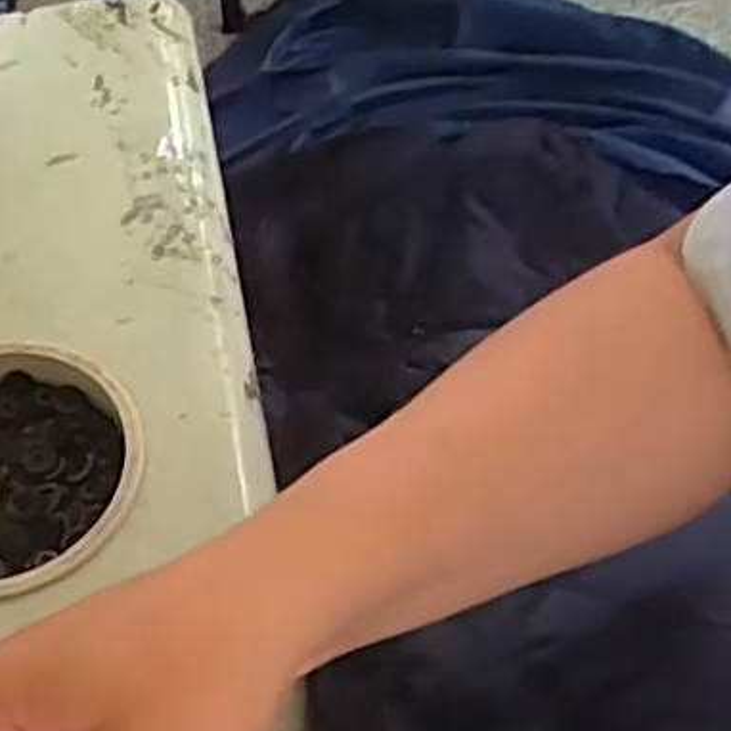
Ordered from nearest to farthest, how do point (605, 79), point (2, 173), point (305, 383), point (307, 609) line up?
point (307, 609), point (2, 173), point (305, 383), point (605, 79)

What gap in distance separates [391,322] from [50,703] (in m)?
1.044

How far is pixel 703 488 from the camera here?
37.6cm

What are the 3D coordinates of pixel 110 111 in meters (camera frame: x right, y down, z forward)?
(-0.115, -0.114, 0.504)

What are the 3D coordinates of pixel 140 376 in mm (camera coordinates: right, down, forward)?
(-84, 4, 413)

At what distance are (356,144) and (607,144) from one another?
0.312 meters

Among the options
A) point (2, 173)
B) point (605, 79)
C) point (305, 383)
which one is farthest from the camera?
point (605, 79)

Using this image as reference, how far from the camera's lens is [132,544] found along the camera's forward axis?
368mm

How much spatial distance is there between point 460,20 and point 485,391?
1339 mm

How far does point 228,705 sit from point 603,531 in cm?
14.5

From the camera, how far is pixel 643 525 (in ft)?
1.198

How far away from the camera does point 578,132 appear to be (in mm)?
1488

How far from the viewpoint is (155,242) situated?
457 millimetres

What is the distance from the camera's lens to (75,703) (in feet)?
0.817

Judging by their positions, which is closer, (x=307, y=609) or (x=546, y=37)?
(x=307, y=609)

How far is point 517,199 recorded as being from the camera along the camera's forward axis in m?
1.333

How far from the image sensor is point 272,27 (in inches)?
62.51

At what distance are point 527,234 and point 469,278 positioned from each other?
0.266ft

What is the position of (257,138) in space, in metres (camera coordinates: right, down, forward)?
(-0.146, -0.302, 1.517)

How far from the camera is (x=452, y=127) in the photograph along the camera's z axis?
1.532 meters

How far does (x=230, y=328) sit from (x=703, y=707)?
0.694 feet

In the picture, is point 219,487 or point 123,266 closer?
point 219,487

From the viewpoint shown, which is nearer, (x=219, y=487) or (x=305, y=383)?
(x=219, y=487)
